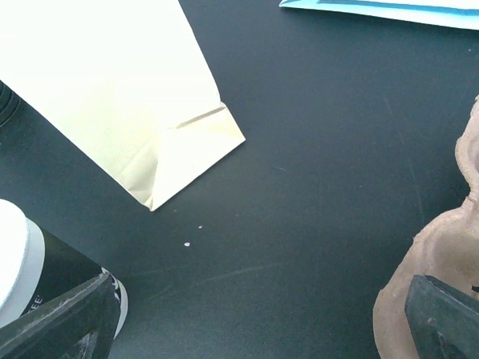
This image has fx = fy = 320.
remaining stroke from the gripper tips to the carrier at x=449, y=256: 7.1 centimeters
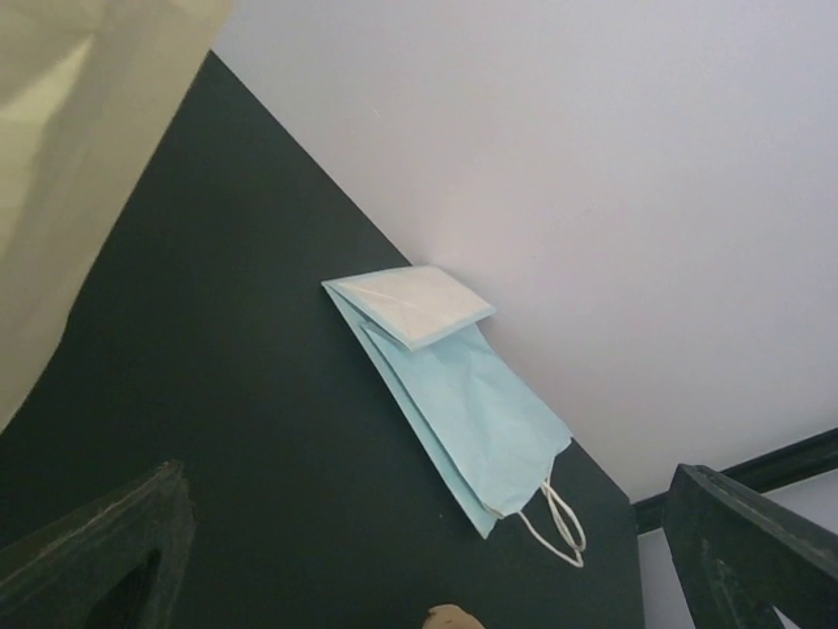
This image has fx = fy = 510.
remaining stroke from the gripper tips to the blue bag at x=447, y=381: 34.6 centimeters
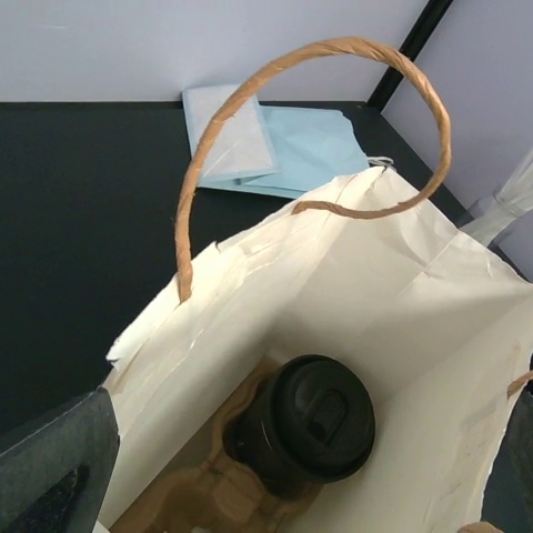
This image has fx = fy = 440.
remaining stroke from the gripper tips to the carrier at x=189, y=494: 14.1 centimeters
